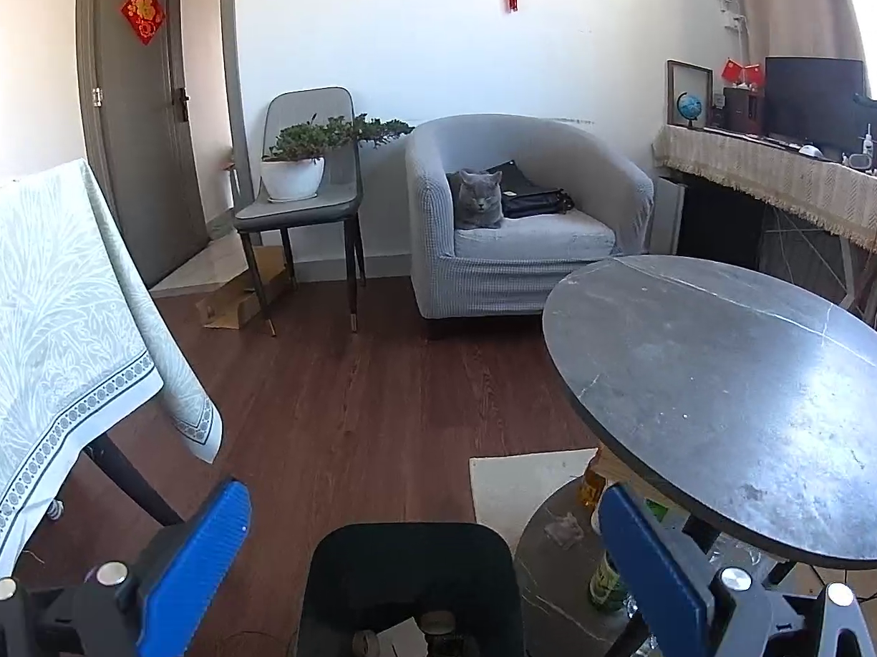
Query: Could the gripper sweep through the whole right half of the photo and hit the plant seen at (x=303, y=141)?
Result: no
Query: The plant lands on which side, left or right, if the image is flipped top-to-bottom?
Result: left
